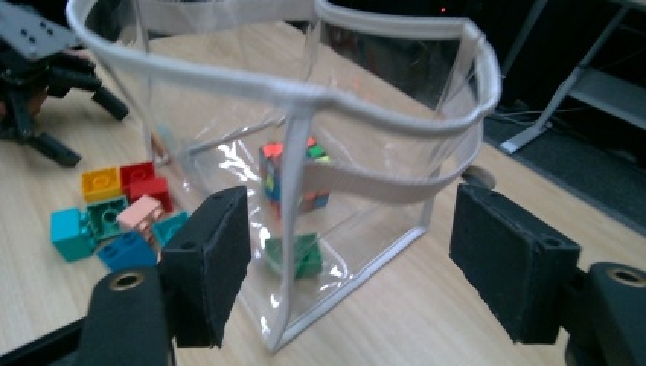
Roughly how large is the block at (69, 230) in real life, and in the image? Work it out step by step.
Actual size ≈ 4.2 cm
Edges: (63, 211), (79, 259)
Size in pixels = √((79 - 63)² + (259 - 211)²) = 51 px
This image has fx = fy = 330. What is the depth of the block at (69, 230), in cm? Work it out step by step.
Depth = focal length × actual size / size in pixels = 330 × 4.2 / 51 = 27.2 cm
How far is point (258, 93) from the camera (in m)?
0.12
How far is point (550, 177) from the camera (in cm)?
157.2
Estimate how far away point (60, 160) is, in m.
0.33
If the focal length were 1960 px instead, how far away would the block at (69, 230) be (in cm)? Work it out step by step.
Depth = focal length × actual size / size in pixels = 1960 × 4.2 / 51 = 161.4 cm
